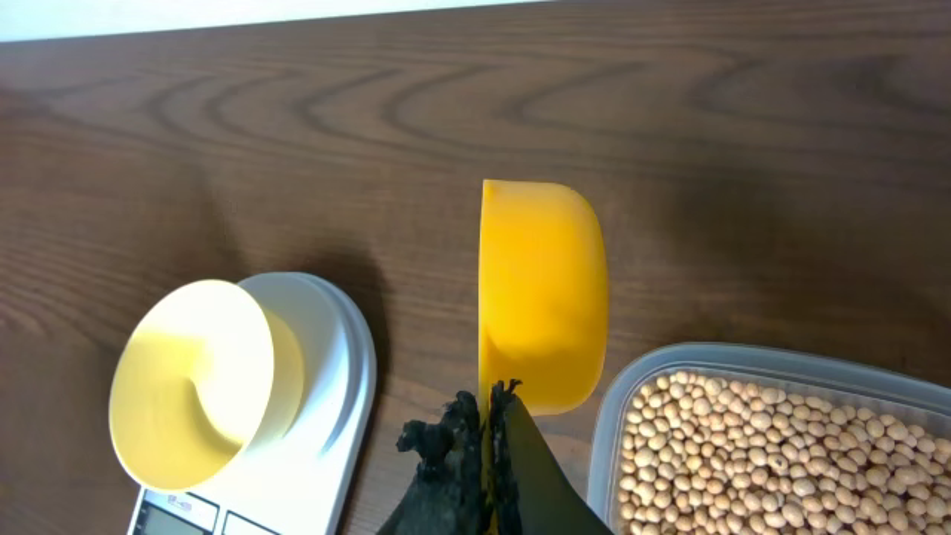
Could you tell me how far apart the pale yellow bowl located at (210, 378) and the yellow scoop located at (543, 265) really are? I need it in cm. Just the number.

29.2

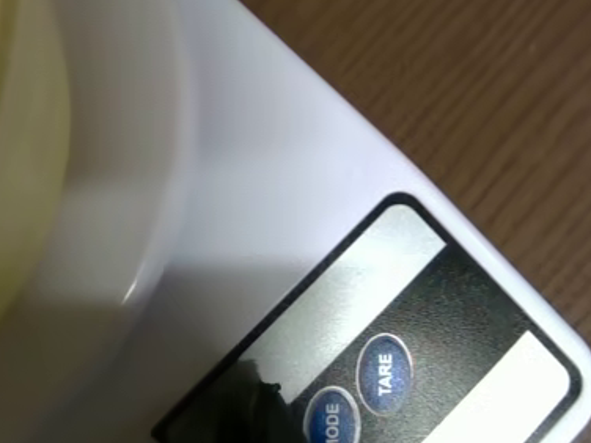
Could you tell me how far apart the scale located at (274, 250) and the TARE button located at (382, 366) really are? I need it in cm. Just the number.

3.1

